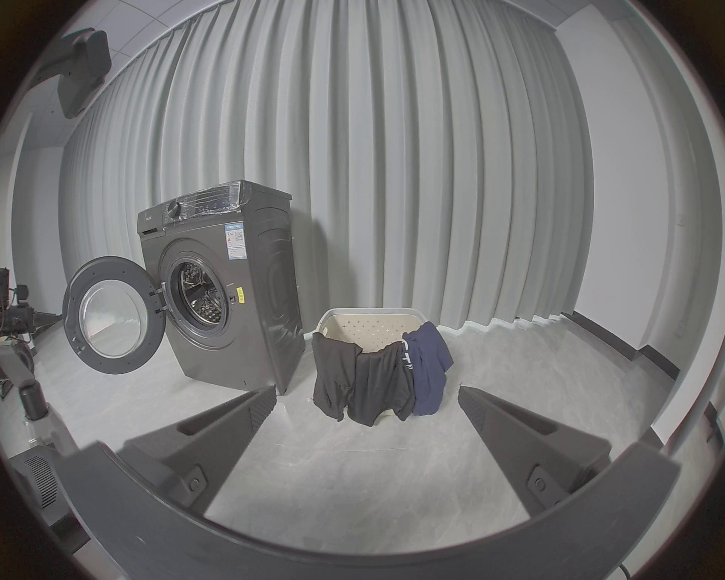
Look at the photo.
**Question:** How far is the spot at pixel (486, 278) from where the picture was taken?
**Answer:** 1.155 meters

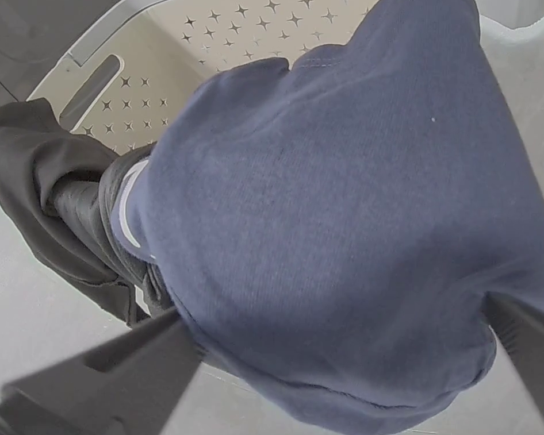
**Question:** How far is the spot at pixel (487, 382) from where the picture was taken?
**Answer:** 0.285 meters

